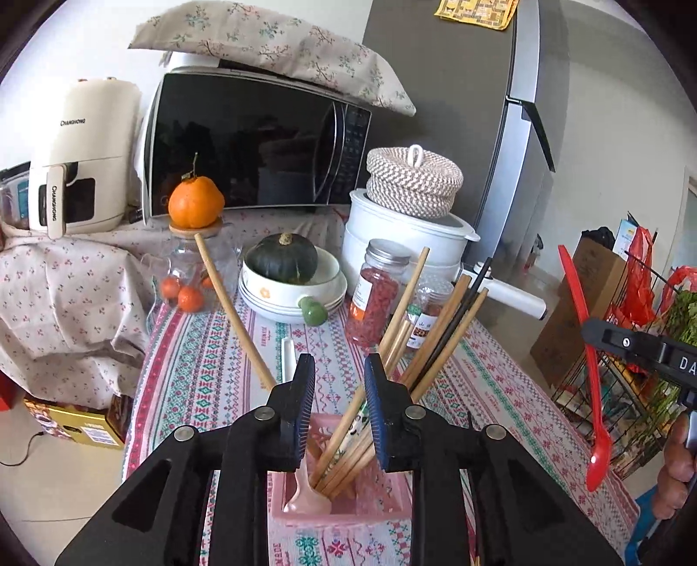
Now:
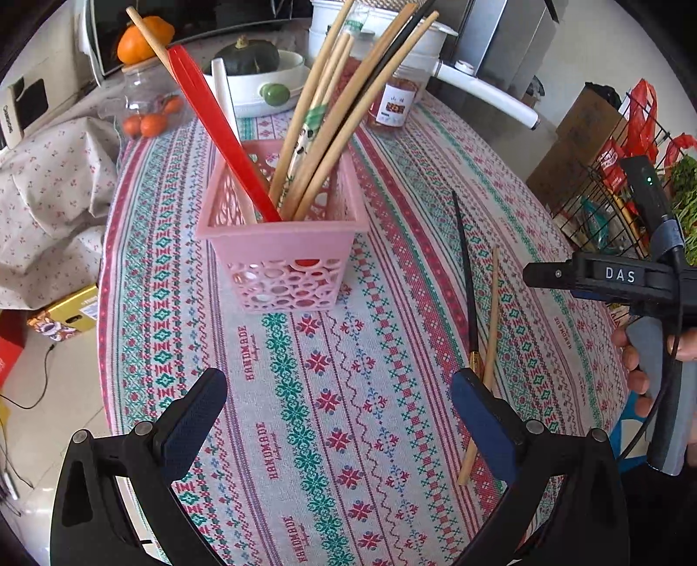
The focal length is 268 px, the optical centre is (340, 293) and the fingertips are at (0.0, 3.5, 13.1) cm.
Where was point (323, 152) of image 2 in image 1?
[373, 438]
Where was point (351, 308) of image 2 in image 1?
[375, 534]
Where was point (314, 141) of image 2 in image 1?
[366, 426]
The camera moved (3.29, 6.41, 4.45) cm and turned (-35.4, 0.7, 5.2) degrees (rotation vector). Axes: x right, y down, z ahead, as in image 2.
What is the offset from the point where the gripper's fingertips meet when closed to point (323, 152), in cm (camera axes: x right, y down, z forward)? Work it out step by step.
In image 1: (373, 438)
Lens distortion: too large to triangulate
Estimated depth: about 13.6 cm
Right of the camera: about -1.0 cm
Down from the camera: about -8.0 cm
From the fingertips = (right, down, depth) - fingertips = (-1.0, -8.0, 13.6) - (0.0, 3.5, 13.1) = (-1.0, -11.5, 0.5) cm
Between the fingers? no
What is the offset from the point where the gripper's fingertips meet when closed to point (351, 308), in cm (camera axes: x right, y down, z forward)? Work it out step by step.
In image 1: (375, 534)
Lens distortion: too large to triangulate
Estimated depth: about 20.7 cm
Right of the camera = (x - centre x) * depth / focal length = (351 - 340) * 20.7 / 268 = 0.8 cm
Down from the camera = (y - centre y) * depth / focal length = (308 - 293) * 20.7 / 268 = 1.2 cm
From the fingertips = (right, down, depth) - fingertips = (0.8, 1.2, 20.7) - (0.0, 3.5, 13.1) = (0.8, -2.3, 7.6) cm
Between the fingers? no
